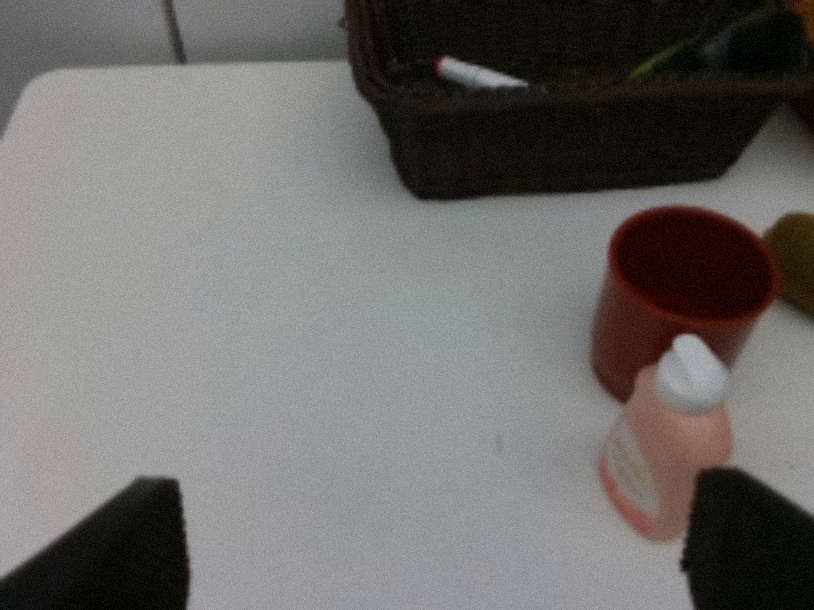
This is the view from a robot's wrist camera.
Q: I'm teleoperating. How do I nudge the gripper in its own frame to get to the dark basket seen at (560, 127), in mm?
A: 105 to the right, 13 up, 356 forward
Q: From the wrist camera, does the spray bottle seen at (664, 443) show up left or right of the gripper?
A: right
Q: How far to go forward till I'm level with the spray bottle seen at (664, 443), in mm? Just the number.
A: 163
